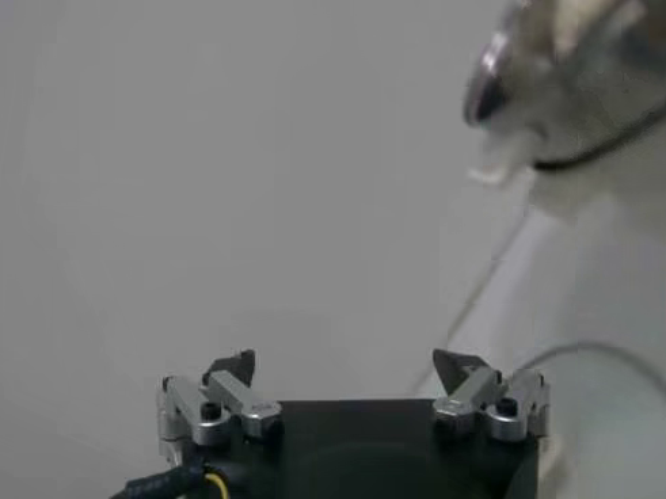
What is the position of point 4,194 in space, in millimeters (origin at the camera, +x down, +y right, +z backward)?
(-87, -520, -686)

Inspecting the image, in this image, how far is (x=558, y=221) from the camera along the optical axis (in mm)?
600

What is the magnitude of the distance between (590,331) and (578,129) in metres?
0.237

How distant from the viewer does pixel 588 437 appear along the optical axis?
38.2 cm

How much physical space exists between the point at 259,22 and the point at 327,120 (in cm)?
17.0

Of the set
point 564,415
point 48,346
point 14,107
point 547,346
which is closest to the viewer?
point 564,415

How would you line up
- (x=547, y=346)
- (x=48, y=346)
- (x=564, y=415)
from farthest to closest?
(x=48, y=346) → (x=547, y=346) → (x=564, y=415)

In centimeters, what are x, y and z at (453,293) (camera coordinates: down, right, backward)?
(7.0, 19.1, -71.2)

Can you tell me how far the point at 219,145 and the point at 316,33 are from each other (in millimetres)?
218

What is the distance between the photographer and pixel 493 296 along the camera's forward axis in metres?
0.659

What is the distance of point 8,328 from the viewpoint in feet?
2.372

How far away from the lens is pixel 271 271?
0.706 metres

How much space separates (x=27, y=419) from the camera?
0.751 meters

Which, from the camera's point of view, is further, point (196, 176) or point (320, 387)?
point (320, 387)

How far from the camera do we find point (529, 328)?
536 mm

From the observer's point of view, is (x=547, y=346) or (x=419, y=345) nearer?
(x=547, y=346)

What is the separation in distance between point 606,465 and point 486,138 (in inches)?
11.03

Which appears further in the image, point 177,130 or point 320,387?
point 320,387

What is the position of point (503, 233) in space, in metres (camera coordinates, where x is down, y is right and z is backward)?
(-0.024, 0.264, -0.697)

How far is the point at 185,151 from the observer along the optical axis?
67.5cm

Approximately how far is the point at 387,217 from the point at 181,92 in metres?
0.364

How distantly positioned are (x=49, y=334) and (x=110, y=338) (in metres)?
0.104

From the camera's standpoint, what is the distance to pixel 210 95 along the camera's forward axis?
26.08 inches
